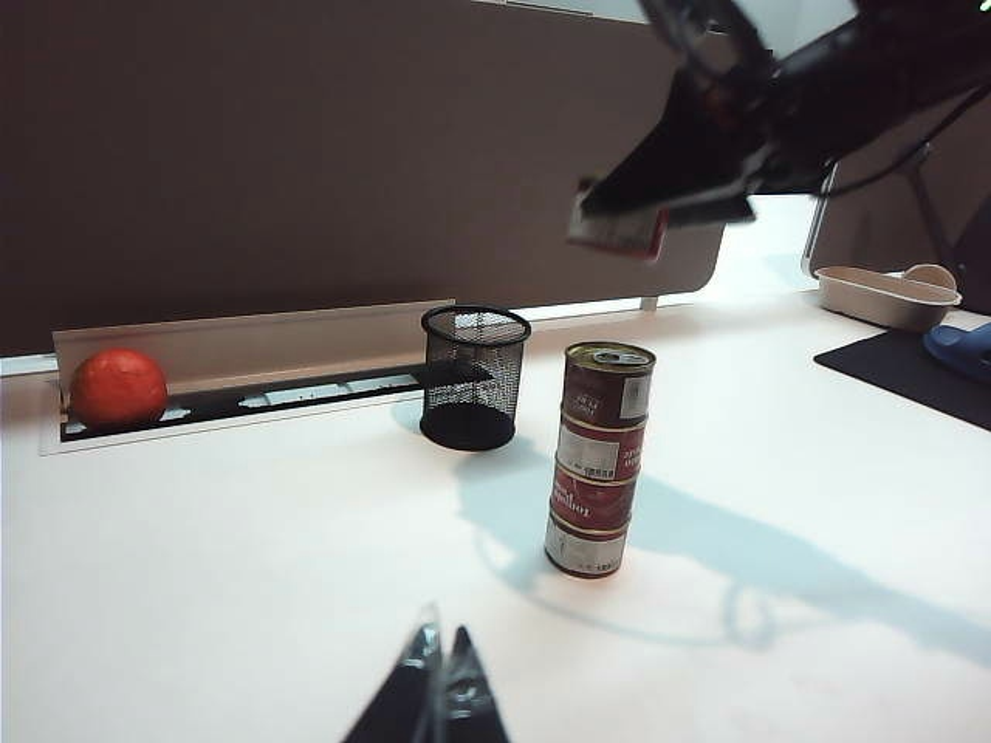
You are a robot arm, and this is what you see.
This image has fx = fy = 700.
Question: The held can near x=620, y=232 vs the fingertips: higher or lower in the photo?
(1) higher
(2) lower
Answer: (1)

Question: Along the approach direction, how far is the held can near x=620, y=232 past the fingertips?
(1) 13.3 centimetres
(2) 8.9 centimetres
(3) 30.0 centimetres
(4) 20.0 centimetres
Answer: (3)

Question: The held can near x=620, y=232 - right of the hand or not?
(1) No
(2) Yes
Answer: (2)

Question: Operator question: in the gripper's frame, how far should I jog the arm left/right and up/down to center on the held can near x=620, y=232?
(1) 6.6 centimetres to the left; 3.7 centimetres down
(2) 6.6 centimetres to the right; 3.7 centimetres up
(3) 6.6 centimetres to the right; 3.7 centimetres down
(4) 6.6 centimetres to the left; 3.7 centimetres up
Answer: (3)

